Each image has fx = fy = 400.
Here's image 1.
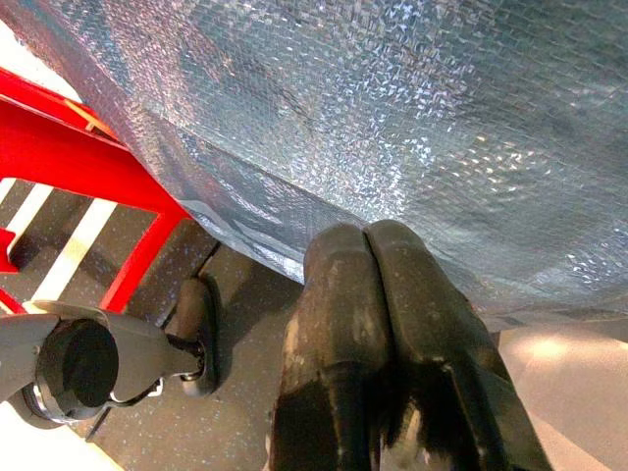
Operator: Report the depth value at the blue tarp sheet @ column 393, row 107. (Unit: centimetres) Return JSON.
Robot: {"value_cm": 11.9}
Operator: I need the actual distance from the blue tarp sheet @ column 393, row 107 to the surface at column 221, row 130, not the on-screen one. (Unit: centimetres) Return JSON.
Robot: {"value_cm": 9.0}
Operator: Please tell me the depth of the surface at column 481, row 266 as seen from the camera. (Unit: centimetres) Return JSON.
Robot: {"value_cm": 17.2}
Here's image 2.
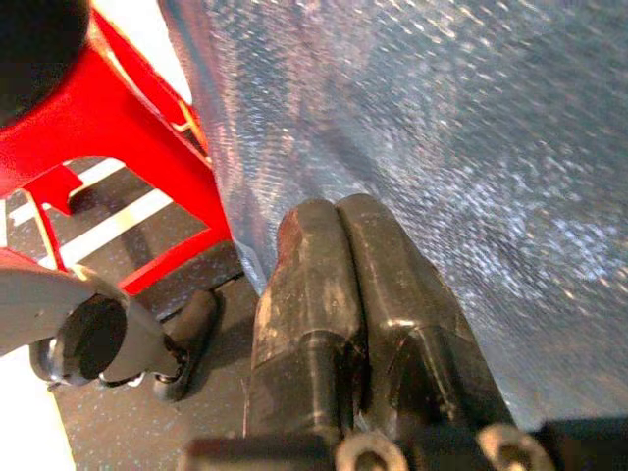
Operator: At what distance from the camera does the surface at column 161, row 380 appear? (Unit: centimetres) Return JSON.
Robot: {"value_cm": 66.4}
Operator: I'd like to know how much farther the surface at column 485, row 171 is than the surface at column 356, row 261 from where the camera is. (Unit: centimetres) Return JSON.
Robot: {"value_cm": 8.2}
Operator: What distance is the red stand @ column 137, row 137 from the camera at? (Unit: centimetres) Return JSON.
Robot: {"value_cm": 44.4}
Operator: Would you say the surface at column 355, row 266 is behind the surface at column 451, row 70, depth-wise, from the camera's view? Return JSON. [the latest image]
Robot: {"value": false}
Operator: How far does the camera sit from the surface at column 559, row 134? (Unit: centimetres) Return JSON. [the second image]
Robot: {"value_cm": 12.3}
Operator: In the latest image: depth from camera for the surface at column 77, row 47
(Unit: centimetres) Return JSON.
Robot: {"value_cm": 35.4}
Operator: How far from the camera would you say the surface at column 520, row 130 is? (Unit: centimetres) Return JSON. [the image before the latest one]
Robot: {"value_cm": 10.5}
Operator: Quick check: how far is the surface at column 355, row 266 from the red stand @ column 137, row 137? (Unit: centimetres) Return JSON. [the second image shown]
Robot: {"value_cm": 44.2}
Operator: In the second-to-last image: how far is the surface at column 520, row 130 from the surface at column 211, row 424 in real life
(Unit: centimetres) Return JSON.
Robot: {"value_cm": 72.2}
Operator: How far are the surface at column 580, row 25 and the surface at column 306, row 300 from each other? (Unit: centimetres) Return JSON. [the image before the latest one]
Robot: {"value_cm": 7.7}
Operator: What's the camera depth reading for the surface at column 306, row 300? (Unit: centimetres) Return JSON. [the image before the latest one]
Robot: {"value_cm": 6.6}
